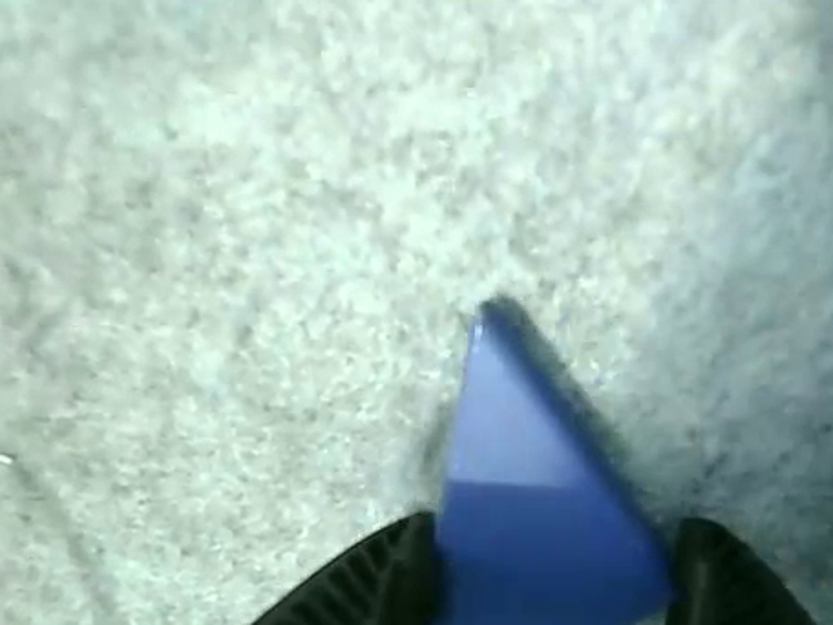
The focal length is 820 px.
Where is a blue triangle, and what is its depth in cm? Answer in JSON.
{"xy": [552, 558], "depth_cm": 11.1}
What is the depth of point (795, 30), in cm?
9.5
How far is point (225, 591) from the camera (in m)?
0.127
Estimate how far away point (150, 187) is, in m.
0.105
